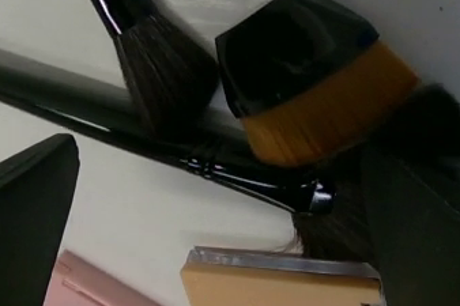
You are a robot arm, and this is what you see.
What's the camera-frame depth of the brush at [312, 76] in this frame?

About 12.5 centimetres

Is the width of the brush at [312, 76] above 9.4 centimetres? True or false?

False

